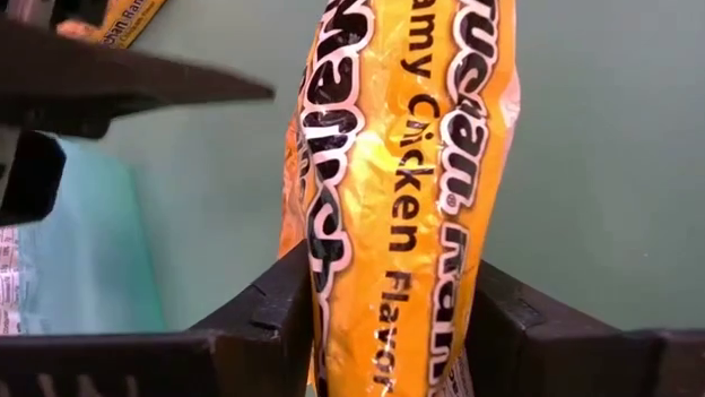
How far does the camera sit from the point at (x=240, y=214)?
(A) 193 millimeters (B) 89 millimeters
A
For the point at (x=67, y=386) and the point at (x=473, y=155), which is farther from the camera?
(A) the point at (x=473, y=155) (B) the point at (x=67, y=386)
A
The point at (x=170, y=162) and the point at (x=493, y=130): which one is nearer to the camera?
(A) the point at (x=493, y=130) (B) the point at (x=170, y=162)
A
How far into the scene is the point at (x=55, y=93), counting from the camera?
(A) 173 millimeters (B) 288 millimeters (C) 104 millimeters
C
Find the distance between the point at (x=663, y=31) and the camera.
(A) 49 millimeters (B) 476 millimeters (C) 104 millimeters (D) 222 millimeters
C
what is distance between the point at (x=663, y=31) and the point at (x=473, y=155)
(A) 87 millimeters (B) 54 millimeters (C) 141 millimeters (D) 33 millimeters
A
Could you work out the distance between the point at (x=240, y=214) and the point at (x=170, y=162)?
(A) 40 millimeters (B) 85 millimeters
B
